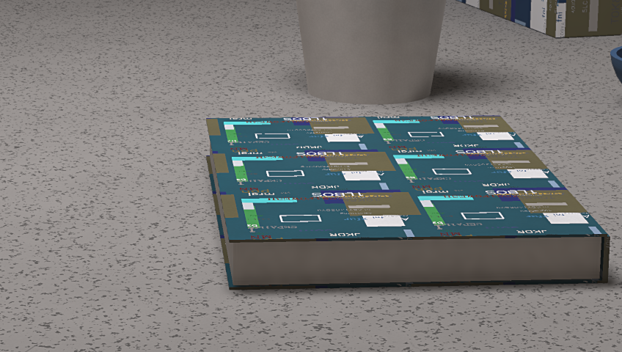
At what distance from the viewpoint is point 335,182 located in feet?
2.305

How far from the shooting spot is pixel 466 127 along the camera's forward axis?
31.41 inches

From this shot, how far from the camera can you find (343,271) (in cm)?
63.4

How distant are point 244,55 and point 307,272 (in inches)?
17.11

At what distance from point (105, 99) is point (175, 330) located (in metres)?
0.360

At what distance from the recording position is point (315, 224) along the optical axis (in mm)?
645

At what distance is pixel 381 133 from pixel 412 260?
0.510 feet

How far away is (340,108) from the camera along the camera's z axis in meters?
0.916

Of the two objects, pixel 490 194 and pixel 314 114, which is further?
pixel 314 114

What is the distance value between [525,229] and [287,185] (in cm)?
10.1

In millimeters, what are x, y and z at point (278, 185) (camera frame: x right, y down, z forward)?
(-12, 4, 696)

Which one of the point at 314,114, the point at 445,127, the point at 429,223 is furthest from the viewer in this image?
the point at 314,114

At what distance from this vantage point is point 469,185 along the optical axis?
2.299ft

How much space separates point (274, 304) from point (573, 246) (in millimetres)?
107

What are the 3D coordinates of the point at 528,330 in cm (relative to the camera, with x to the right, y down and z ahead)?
(6.9, 4.9, 59.2)

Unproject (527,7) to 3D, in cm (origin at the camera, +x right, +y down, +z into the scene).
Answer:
(13.4, -10.4, 115.2)

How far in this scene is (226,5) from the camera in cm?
122.9

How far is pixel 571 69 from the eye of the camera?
1024 millimetres

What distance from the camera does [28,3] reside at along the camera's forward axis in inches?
48.37

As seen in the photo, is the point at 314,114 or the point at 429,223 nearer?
the point at 429,223

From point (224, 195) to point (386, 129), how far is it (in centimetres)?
13.0

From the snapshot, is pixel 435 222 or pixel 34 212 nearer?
pixel 435 222

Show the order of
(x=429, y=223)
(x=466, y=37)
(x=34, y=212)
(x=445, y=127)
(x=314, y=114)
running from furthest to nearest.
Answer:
(x=466, y=37)
(x=314, y=114)
(x=445, y=127)
(x=34, y=212)
(x=429, y=223)
